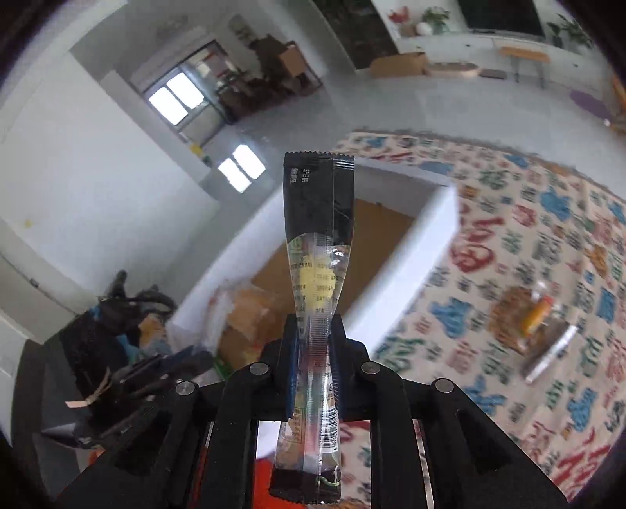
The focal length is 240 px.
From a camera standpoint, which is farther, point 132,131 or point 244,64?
point 244,64

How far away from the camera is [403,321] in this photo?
1.014 feet

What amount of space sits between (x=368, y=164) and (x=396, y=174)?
0.060m

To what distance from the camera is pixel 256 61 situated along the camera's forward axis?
2.827 m

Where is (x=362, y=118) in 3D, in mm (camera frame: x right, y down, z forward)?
(472, -1249, 1854)

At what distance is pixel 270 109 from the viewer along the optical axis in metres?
3.618

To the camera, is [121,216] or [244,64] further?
[244,64]

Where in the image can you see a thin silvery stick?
(552,352)

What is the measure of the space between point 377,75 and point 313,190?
302.1 cm

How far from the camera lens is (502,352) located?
0.211 metres

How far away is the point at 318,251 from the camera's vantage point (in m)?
0.109

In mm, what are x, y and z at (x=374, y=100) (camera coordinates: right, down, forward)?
(640, -1561, 1957)

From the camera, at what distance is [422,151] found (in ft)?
1.518

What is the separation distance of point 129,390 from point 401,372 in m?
0.304

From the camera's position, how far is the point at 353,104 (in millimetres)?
2104

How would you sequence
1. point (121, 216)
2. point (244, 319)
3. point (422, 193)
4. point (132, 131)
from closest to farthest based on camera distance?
point (422, 193) < point (244, 319) < point (132, 131) < point (121, 216)

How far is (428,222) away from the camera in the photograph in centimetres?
26.1

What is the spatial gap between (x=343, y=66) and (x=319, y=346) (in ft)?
12.913
